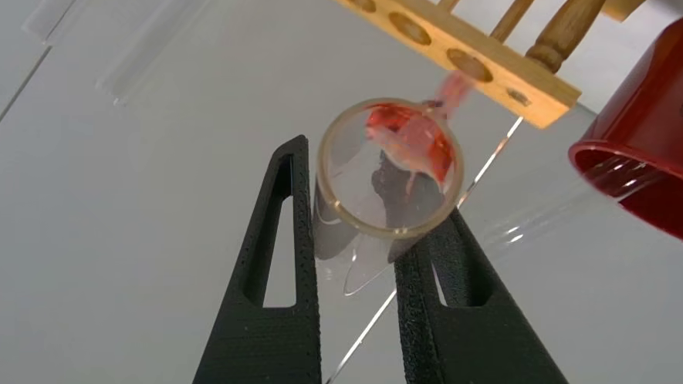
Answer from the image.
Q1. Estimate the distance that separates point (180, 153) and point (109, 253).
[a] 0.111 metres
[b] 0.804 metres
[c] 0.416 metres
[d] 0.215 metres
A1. a

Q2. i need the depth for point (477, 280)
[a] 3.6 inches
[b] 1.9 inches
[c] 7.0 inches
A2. a

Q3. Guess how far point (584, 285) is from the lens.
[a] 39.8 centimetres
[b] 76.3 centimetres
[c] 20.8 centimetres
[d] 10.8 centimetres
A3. a

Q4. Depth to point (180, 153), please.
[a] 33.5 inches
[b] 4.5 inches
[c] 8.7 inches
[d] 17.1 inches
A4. d

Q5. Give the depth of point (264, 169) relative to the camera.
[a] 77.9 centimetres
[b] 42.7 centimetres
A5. b

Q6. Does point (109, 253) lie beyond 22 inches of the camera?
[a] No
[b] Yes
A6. a

